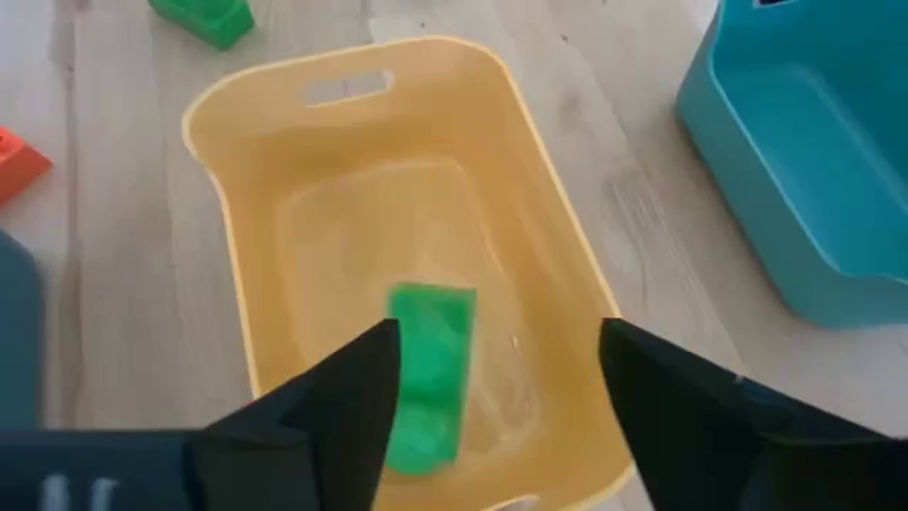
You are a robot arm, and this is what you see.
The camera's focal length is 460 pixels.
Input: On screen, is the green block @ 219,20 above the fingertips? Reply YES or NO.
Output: YES.
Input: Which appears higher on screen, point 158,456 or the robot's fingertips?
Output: The robot's fingertips are higher in the frame.
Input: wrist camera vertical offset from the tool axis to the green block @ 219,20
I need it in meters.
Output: 0.094 meters up in the tool frame.
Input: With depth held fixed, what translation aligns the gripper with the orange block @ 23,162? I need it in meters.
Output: Slide 0.245 meters left and 0.017 meters up.
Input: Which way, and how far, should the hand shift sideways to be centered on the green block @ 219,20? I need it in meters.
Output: My estimate is 0.158 meters left.
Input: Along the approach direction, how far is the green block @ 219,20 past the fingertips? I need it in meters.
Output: About 0.219 meters, forward only.
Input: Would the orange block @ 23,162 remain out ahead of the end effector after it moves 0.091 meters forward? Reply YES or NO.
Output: YES
